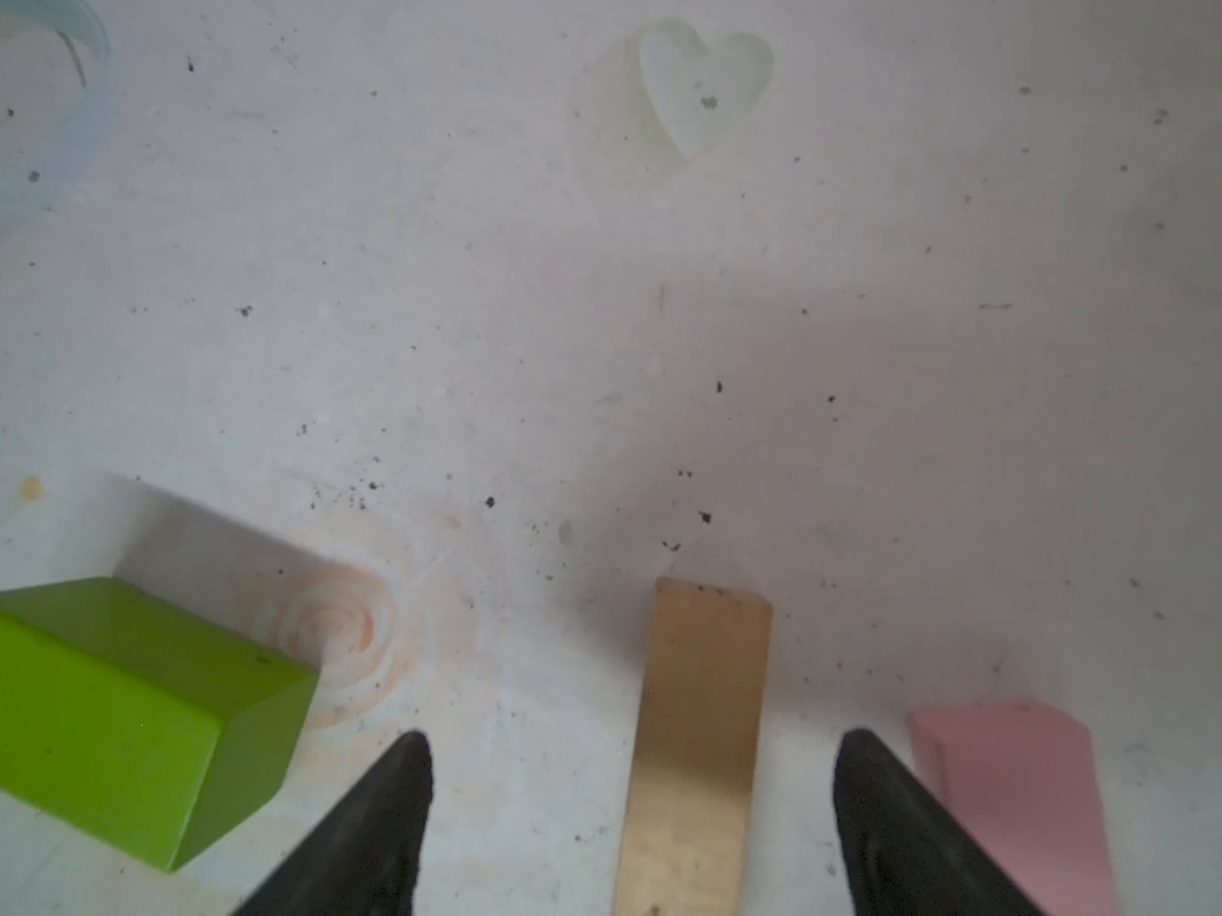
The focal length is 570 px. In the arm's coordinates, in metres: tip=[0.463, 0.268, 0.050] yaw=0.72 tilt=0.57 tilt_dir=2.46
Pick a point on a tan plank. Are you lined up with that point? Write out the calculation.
Tan plank: at (695, 745)
Going straight down, the gripper lands at: (639, 713)
Gap right in the picture ≈ 0.011 m
Gap up in the picture ≈ -0.006 m
Picture right, in the arm's axes = (cos(yaw), sin(yaw)) = (cos(0.72), sin(0.72)) = (0.752, 0.659)
Picture up, in the arm's axes = (-sin(yaw), cos(yaw)) = (-0.659, 0.752)
Move = gap right · picture right + gap up · picture up = 0.011 · (0.752, 0.659) + (-0.006) · (-0.659, 0.752) = (0.012, 0.003) m
Target = tip + move = (0.463, 0.268) + (0.012, 0.003) = (0.475, 0.271) m
Length of the move = √(0.012² + 0.003²) = 0.012 m
Lined up (within 0.02 m)? 0.012 < 0.02, so yes
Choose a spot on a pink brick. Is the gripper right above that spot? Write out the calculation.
Pink brick: at (1016, 788)
Going straight down, the gripper lands at: (639, 713)
Gap right in the picture ≈ 0.074 m
Gap up in the picture ≈ -0.011 m
Picture right, in the arm's axes = (cos(yaw), sin(yaw)) = (cos(0.72), sin(0.72)) = (0.752, 0.659)
Picture up, in the arm's axes = (-sin(yaw), cos(yaw)) = (-0.659, 0.752)
Move = gap right · picture right + gap up · picture up = 0.074 · (0.752, 0.659) + (-0.011) · (-0.659, 0.752) = (0.063, 0.040) m
Target = tip + move = (0.463, 0.268) + (0.063, 0.040) = (0.526, 0.308) m
Length of the move = √(0.063² + 0.040²) = 0.075 m
Lined up (within 0.02 m)? 0.075 ≥ 0.02, so no
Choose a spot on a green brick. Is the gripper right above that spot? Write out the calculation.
Green brick: at (102, 710)
Going straight down, the gripper lands at: (639, 713)
Gap right in the picture ≈ -0.103 m
Gap up in the picture ≈ 0.002 m
Picture right, in the arm's axes = (cos(yaw), sin(yaw)) = (cos(0.72), sin(0.72)) = (0.752, 0.659)
Picture up, in the arm's axes = (-sin(yaw), cos(yaw)) = (-0.659, 0.752)
Move = gap right · picture right + gap up · picture up = -0.103 · (0.752, 0.659) + 0.002 · (-0.659, 0.752) = (-0.079, -0.066) m
Target = tip + move = (0.463, 0.268) + (-0.079, -0.066) = (0.384, 0.202) m
Length of the move = √((-0.079)² + (-0.066)²) = 0.103 m
Lined up (within 0.02 m)? 0.103 ≥ 0.02, so no
